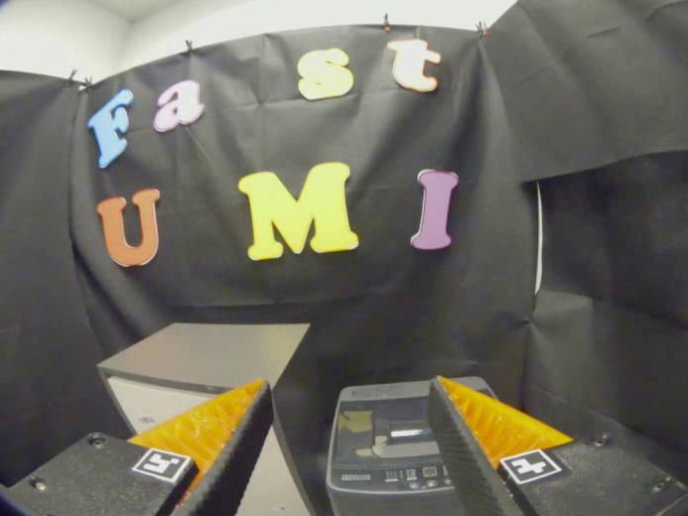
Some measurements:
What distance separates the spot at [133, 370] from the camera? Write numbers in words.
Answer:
Forty-seven centimetres
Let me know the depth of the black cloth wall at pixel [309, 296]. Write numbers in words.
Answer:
One hundred centimetres
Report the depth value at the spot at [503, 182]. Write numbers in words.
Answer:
Ninety-two centimetres
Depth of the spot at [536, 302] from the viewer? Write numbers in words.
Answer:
Ninety-three centimetres
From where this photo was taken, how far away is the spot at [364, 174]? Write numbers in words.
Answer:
Ninety-four centimetres
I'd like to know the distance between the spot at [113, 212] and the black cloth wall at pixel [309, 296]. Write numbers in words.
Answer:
Eighty-four centimetres
